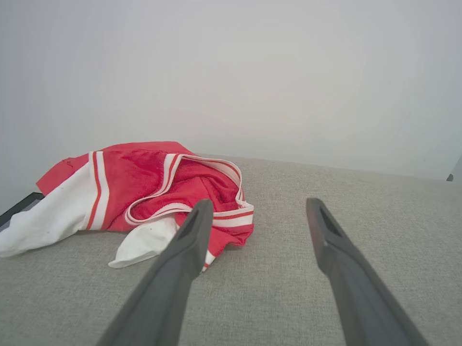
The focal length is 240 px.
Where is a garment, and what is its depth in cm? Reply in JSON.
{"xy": [127, 188], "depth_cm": 25.7}
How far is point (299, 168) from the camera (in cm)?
40.6
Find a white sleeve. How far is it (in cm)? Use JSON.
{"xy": [44, 225], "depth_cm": 23.5}
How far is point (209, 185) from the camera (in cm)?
28.0
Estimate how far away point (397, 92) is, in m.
0.598
